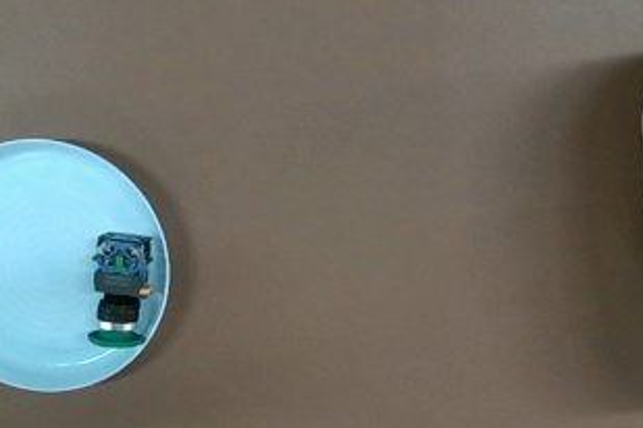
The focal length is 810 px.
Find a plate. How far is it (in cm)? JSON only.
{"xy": [13, 223], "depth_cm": 58.6}
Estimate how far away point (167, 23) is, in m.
0.561
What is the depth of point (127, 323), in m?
0.569
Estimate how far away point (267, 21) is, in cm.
55.9
